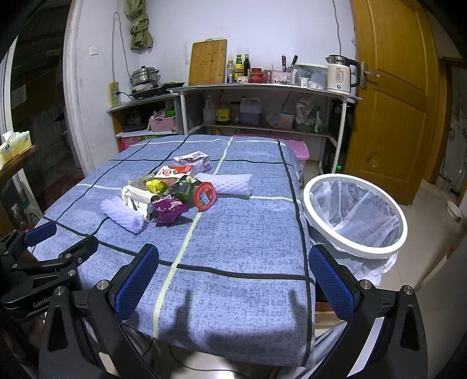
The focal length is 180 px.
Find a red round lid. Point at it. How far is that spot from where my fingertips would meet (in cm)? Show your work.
Where the fingertips would meet: pixel (233, 245), depth ≈ 12.9 cm
Red round lid: pixel (205, 196), depth ≈ 29.1 cm
Forward = object depth − fingertip depth = 29.1 − 12.9 = 16.2 cm
Right of the fingertips ≈ -4.6 cm
Down from the fingertips ≈ -3.6 cm
Straight-line distance = √(forward² + right² + down²) = √(16.2² + (-4.6)² + (-3.6)²) = 17.2 cm
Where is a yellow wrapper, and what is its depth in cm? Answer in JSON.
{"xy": [156, 186], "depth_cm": 29.9}
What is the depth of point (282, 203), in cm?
30.0
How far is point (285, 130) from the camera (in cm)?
120.4
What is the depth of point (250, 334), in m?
0.135
